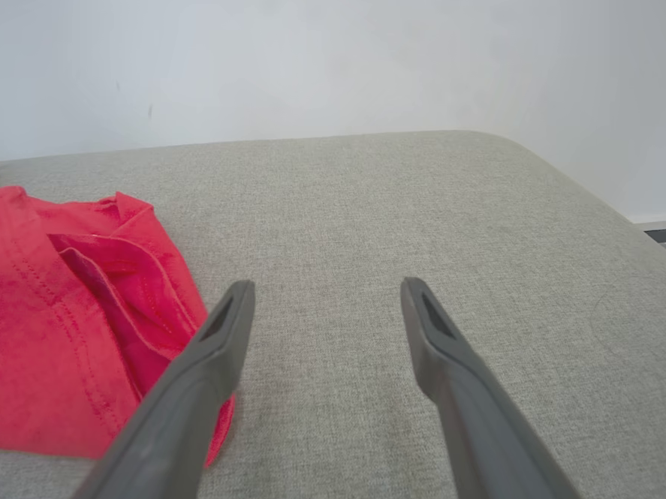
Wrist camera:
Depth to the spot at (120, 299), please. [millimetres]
160 mm
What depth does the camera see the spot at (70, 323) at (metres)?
0.157 m
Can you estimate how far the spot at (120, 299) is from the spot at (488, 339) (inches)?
6.9 in
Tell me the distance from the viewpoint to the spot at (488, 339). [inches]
7.3 in
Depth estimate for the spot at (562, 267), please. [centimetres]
23.0 cm
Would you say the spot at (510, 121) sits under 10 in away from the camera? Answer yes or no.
no
